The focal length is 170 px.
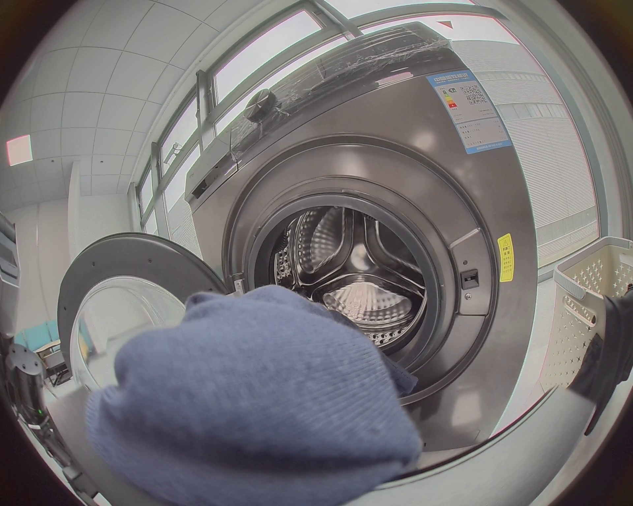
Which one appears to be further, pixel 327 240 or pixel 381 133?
pixel 327 240

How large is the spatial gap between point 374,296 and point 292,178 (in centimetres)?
42.6

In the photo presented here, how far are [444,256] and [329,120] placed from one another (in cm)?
21.7

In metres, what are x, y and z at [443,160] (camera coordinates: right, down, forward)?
(0.134, -0.098, 0.145)

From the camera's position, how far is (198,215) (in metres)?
0.34

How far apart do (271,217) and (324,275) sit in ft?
1.15

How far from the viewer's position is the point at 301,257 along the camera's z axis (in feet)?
2.01

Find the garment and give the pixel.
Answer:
(257, 389)

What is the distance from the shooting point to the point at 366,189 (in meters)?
0.19

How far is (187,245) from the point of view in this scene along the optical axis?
69.12 inches

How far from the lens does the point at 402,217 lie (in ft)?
0.59

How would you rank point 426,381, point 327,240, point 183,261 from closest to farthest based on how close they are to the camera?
1. point 426,381
2. point 183,261
3. point 327,240

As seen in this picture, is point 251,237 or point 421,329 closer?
point 421,329

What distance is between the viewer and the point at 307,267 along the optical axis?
0.61 meters

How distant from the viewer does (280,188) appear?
245mm

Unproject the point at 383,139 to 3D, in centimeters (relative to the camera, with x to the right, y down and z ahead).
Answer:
(7.4, -12.9, 16.7)

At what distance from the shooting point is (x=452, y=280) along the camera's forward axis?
0.551 ft

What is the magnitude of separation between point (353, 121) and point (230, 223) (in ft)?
0.87

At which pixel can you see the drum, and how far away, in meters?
(349, 277), 0.527 meters
